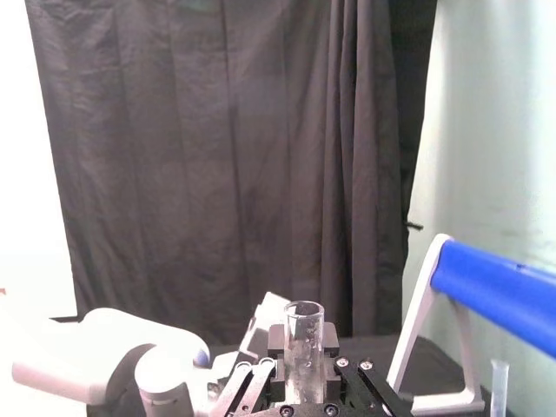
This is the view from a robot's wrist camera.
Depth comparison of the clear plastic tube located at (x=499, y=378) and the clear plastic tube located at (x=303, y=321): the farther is the clear plastic tube located at (x=499, y=378).
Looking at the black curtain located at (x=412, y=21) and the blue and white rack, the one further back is the black curtain.
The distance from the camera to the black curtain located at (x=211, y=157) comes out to 118.2 cm.
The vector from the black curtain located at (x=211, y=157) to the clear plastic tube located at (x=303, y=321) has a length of 110.7 cm.
